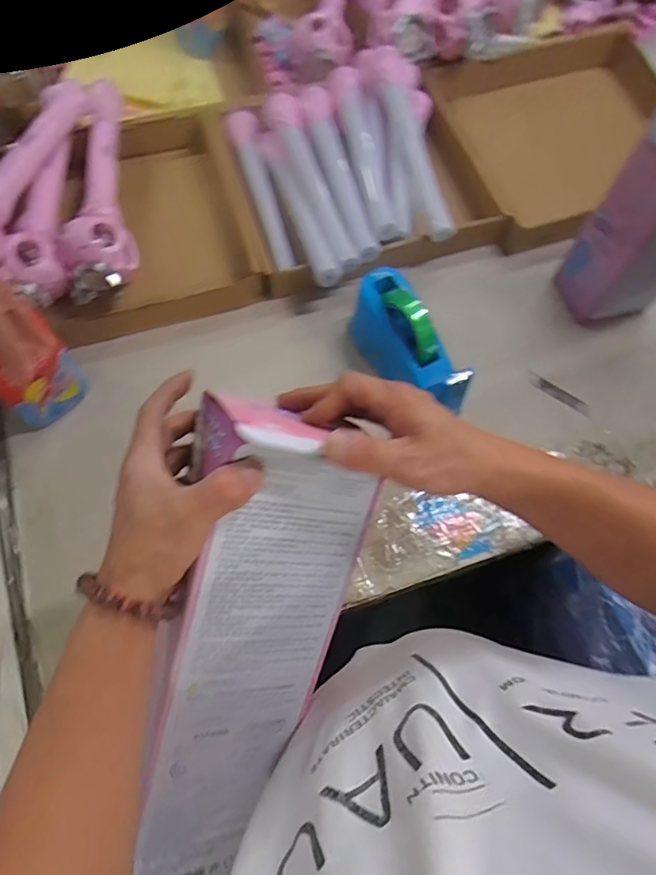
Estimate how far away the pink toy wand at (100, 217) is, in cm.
74.4
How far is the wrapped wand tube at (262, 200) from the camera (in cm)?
78.1
